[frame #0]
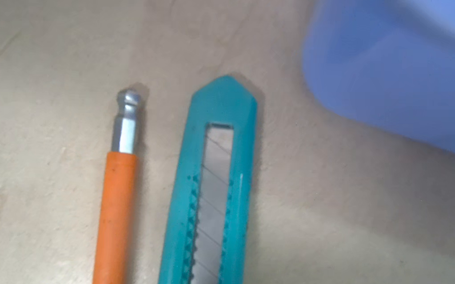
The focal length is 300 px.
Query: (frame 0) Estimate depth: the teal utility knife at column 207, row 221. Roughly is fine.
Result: ~10 centimeters
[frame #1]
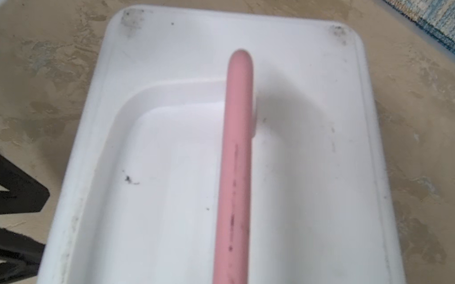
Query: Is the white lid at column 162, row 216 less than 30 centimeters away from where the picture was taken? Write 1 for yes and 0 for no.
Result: 1
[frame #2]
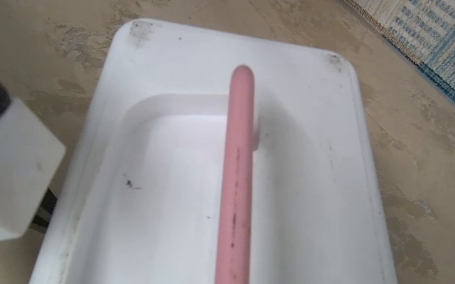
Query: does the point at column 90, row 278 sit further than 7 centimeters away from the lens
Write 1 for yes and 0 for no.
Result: 1
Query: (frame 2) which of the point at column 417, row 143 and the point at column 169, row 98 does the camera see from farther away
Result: the point at column 417, row 143
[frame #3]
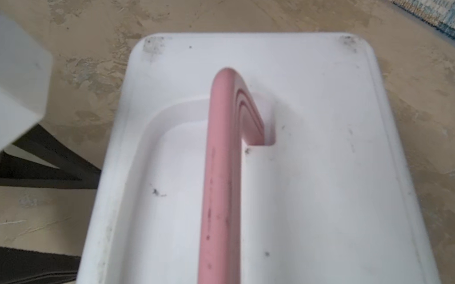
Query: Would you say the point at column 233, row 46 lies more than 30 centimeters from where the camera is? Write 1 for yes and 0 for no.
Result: 0
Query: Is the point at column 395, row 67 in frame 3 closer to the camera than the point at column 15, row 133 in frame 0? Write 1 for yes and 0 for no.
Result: 0
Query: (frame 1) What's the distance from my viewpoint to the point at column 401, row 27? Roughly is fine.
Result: ~37 centimeters
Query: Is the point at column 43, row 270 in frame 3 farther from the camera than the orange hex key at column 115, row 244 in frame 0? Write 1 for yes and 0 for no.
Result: 1
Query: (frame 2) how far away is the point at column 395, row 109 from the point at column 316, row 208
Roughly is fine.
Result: ~28 centimeters
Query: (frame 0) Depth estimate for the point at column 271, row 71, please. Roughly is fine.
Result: ~12 centimeters
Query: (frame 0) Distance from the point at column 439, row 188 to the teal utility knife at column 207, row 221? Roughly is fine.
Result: ~8 centimeters
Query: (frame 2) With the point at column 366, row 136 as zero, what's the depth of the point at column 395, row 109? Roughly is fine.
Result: ~20 centimeters
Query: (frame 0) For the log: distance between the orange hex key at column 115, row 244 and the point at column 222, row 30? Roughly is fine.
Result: ~8 centimeters
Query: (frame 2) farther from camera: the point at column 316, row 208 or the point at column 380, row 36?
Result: the point at column 380, row 36
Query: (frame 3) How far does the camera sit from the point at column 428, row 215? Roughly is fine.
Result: ~25 centimeters
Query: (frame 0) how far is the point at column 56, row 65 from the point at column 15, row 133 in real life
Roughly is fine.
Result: ~3 centimeters
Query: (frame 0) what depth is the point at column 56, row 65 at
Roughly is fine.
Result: ~12 centimeters
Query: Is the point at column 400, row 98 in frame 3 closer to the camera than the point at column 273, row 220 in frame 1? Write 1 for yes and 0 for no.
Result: 0
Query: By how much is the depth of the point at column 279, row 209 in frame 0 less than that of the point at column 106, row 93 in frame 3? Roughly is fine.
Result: 23 centimeters
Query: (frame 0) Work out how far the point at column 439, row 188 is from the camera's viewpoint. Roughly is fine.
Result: ~11 centimeters
